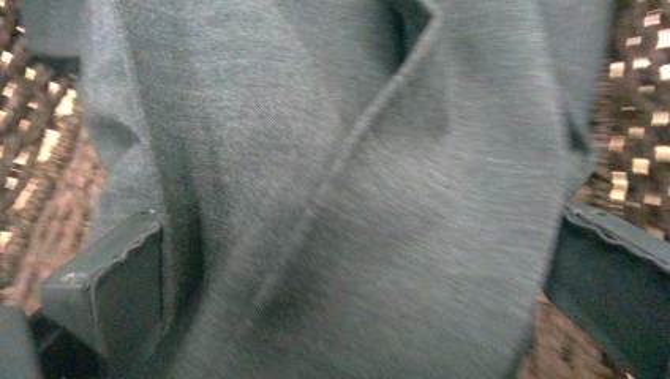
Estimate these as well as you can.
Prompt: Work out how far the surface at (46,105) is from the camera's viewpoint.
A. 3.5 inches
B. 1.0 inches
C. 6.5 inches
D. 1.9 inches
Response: C. 6.5 inches

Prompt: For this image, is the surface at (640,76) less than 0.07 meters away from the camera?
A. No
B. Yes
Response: A. No

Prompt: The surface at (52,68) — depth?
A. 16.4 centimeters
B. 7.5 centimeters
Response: A. 16.4 centimeters

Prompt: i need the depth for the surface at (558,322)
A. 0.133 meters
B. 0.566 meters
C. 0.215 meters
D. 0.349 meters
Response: A. 0.133 meters

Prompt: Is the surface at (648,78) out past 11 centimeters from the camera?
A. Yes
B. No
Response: A. Yes

